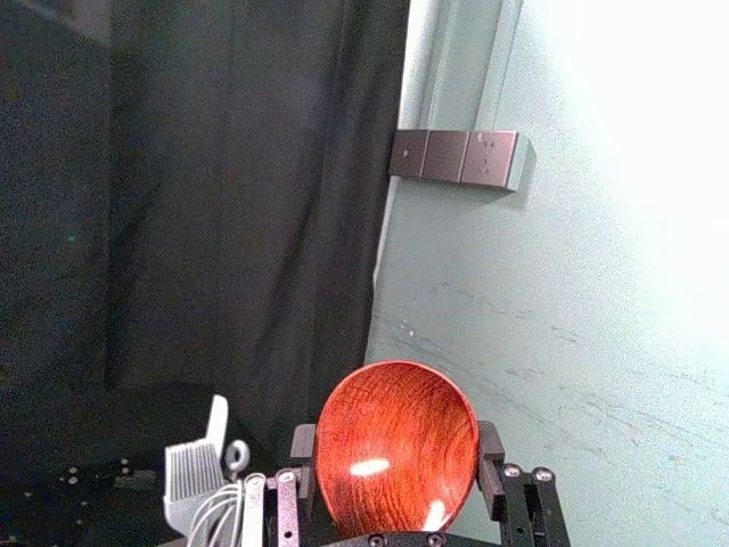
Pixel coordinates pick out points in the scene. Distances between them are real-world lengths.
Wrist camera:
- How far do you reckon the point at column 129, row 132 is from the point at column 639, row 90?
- about 0.756 m
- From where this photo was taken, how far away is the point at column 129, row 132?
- about 0.708 m
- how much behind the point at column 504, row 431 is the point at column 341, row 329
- about 0.217 m
